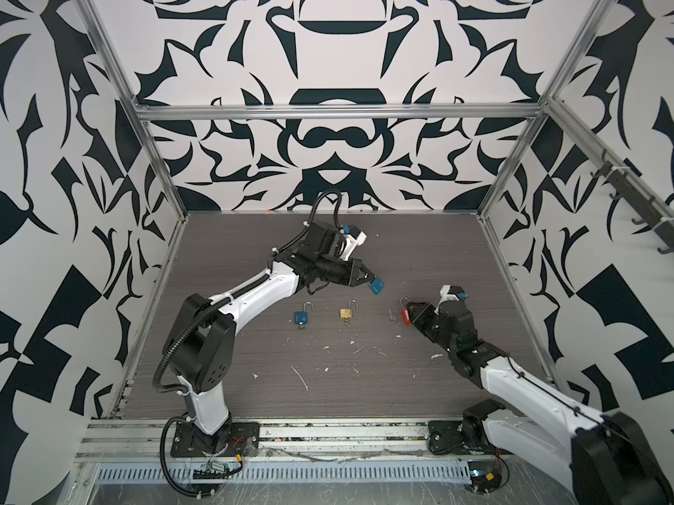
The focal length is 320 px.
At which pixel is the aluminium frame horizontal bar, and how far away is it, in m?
(523, 111), 0.965 m
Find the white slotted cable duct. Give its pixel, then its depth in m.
(287, 472), 0.716 m
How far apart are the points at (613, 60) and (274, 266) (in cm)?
94.5
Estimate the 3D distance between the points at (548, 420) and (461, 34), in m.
0.871
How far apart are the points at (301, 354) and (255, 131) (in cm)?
70.3
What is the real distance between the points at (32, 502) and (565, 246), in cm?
136.3
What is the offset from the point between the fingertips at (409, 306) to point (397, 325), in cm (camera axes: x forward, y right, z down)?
6.3, -1.9, 6.8
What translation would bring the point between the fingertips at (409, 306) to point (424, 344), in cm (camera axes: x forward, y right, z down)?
3.0, 5.2, 11.3
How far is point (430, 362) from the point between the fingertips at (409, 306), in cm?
16.3
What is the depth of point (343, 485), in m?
0.703
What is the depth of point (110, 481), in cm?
70.8
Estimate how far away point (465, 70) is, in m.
0.883
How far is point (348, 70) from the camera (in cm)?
88.1
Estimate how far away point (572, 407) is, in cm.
47.5
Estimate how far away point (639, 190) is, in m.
0.653
